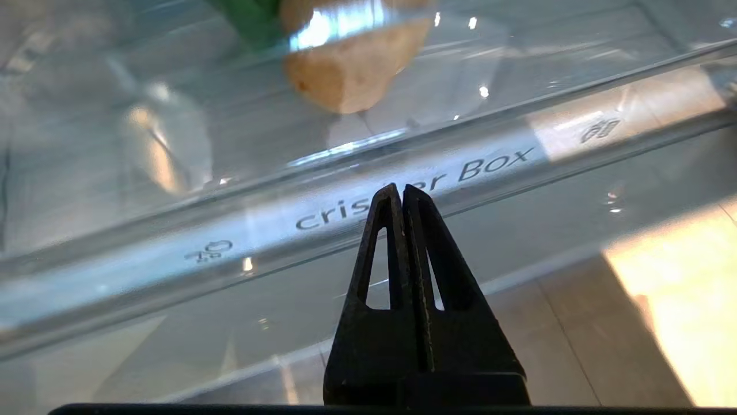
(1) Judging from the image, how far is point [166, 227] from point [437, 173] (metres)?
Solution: Around 0.134 metres
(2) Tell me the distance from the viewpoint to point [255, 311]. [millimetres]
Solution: Around 196 millimetres
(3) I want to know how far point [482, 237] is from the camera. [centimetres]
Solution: Around 22.6 centimetres
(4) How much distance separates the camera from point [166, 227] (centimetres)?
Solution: Around 17.2 centimetres
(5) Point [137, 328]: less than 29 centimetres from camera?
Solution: Yes
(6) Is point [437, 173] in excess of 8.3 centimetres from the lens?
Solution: Yes
